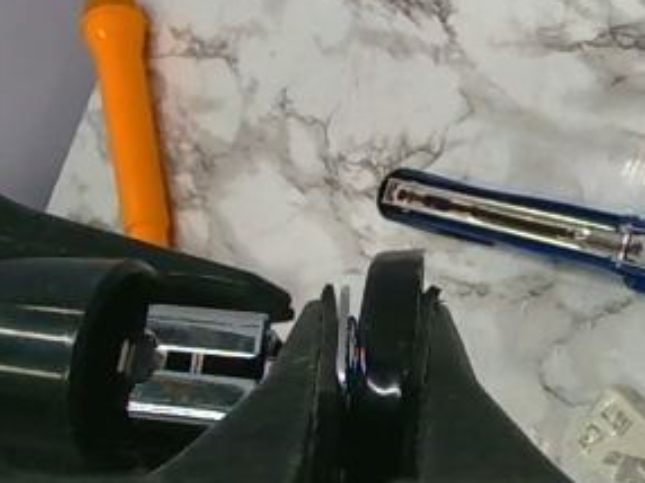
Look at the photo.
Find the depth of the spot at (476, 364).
417 mm, roughly.
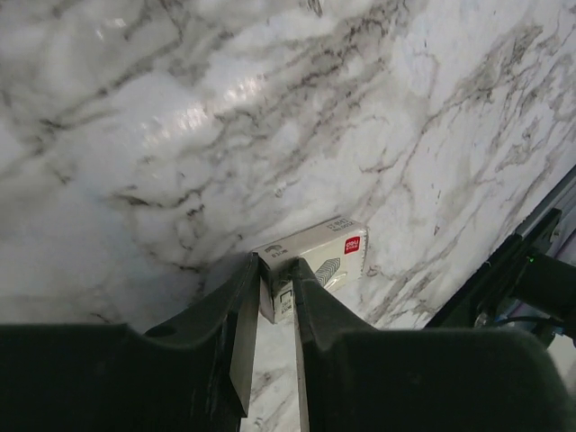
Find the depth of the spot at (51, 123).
89 mm, roughly.
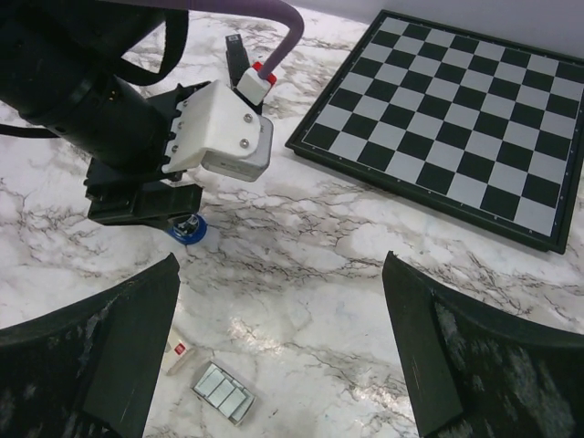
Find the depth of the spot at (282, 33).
581 mm, roughly.
